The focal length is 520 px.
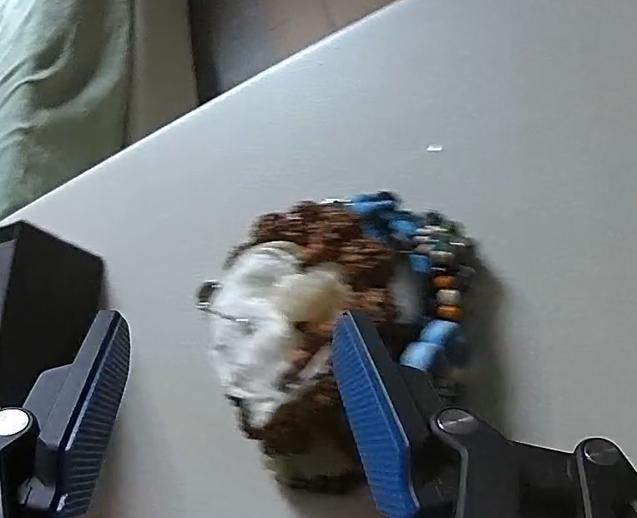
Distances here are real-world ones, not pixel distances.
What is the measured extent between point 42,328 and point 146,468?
0.278 ft

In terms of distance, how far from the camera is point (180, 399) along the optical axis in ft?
0.718

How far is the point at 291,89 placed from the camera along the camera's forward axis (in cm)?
24.5

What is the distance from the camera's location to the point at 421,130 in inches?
8.06

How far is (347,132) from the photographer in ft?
0.729

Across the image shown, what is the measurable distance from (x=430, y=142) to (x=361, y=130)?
0.033 meters

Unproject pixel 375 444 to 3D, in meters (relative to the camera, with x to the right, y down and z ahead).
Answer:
(0.011, 0.033, 0.089)

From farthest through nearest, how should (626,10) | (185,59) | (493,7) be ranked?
1. (185,59)
2. (493,7)
3. (626,10)

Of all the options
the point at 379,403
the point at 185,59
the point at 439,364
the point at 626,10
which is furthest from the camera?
the point at 185,59

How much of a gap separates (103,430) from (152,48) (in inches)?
29.38

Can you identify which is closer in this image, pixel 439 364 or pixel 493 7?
pixel 439 364

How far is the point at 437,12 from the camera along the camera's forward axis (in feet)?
0.709

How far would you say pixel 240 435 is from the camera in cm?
20.1

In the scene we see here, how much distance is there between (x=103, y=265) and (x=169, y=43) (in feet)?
2.079

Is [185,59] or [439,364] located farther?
[185,59]

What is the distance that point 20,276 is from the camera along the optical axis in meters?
0.216

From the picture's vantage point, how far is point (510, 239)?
6.90 inches

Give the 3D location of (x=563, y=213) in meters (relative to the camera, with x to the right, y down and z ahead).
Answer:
(0.087, -0.013, 0.167)

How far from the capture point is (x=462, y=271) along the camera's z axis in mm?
173

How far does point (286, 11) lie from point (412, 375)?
3.194 ft

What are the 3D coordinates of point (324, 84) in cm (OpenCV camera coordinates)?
(0.4, -8.2, 23.7)

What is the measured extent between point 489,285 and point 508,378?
3.3 centimetres
